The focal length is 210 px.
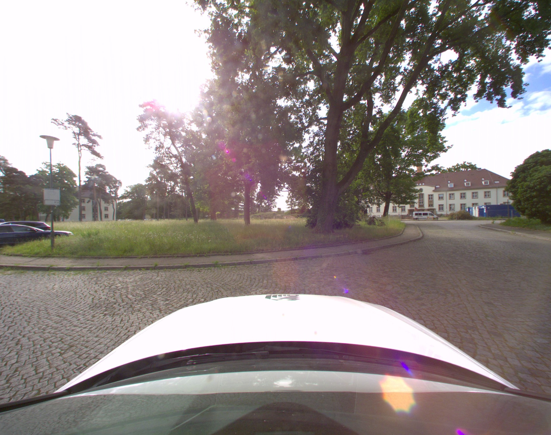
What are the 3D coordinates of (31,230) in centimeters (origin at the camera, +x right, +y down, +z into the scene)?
(-1455, 83, 1213)

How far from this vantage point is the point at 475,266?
5.98 m

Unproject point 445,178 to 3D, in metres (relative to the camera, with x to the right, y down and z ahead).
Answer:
(61.78, -13.74, 76.59)

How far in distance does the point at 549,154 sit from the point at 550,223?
19.6 feet

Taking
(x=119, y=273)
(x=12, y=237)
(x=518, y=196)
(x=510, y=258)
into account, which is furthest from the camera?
(x=518, y=196)

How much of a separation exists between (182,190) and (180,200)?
6.87 feet

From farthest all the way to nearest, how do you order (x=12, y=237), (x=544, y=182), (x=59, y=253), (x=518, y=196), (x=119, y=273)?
1. (x=518, y=196)
2. (x=544, y=182)
3. (x=12, y=237)
4. (x=59, y=253)
5. (x=119, y=273)

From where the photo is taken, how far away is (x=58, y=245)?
951cm

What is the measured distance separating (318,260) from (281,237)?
13.5ft

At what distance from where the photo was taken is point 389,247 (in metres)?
10.4

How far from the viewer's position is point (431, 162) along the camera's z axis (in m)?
34.0

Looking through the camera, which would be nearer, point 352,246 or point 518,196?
point 352,246

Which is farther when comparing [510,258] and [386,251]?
[386,251]

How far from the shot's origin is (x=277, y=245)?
9914 mm

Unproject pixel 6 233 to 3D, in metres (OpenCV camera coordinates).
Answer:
(-15.30, 0.95, 11.55)

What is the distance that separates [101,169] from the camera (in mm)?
61450

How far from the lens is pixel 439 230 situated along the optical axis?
1950 cm

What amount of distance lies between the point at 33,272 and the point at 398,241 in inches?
616

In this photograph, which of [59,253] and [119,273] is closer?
[119,273]

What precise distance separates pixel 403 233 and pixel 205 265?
49.8 ft

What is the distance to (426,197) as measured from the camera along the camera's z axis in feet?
249

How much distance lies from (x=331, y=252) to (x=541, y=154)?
2418cm

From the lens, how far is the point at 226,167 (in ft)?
28.3
